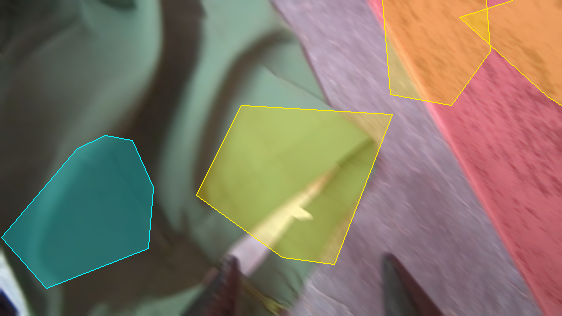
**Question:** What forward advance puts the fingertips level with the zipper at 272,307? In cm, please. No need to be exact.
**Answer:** 7 centimetres

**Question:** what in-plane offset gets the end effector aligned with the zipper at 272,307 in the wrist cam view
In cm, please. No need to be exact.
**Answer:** Left 3 centimetres; down 14 centimetres

